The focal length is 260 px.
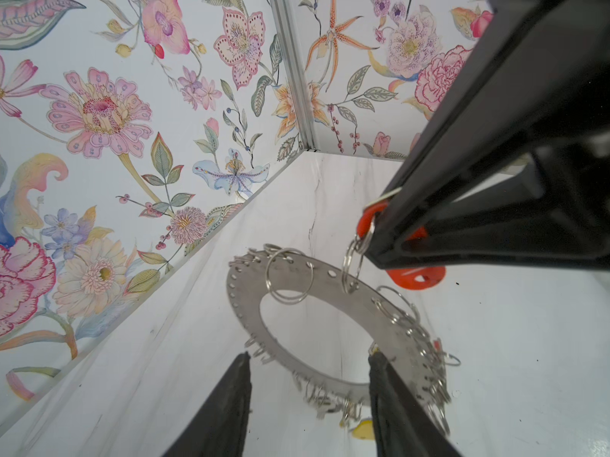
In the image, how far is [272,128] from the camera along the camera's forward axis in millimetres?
767

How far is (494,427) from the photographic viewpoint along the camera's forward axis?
0.886ft

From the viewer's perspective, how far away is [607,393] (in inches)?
10.48

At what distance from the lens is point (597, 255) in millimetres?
66

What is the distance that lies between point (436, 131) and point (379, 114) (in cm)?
69.3

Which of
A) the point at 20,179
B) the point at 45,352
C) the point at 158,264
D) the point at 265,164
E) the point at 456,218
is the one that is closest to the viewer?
the point at 456,218

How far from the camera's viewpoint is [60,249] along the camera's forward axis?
0.45 meters

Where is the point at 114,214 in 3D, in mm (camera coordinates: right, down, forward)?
(-366, -26, 500)

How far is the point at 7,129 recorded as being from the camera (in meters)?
0.37

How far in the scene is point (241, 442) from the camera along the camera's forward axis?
8.7 centimetres

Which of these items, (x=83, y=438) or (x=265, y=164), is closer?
(x=83, y=438)

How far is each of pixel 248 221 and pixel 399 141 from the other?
46.4cm

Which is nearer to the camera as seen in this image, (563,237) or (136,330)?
(563,237)

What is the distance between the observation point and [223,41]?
58.5cm

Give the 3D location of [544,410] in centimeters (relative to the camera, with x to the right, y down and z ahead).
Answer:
(25.3, 17.9, 26.9)

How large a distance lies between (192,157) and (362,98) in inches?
18.43

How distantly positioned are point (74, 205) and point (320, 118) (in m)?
0.65
